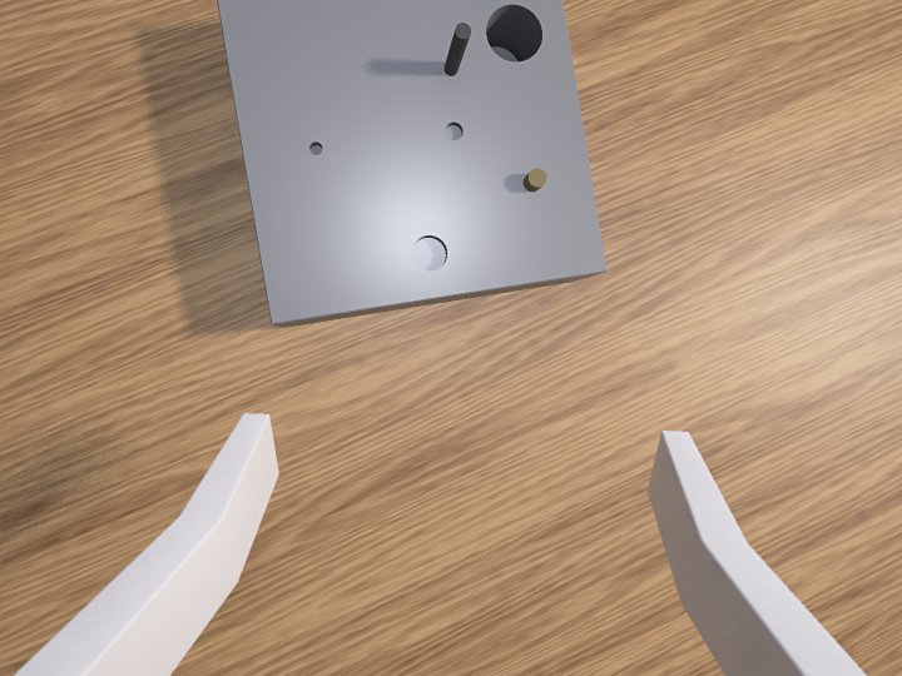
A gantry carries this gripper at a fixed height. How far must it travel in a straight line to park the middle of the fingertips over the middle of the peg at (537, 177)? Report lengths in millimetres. 97
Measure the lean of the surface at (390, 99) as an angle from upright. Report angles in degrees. 90
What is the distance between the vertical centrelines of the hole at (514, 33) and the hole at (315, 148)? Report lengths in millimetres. 90
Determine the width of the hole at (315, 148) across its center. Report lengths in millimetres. 5
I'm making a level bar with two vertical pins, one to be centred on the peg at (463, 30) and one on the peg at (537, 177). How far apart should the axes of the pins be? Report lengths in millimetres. 54
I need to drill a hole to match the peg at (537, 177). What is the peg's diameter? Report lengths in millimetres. 7
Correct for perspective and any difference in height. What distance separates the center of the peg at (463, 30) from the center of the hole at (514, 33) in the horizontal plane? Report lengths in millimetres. 29
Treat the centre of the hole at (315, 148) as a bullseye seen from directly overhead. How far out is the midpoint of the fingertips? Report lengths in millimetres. 102
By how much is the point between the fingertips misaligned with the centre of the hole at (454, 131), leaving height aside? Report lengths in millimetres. 105
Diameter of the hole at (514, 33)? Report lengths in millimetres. 23
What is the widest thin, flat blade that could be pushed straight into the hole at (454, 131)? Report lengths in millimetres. 7
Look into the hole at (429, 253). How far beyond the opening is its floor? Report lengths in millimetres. 6
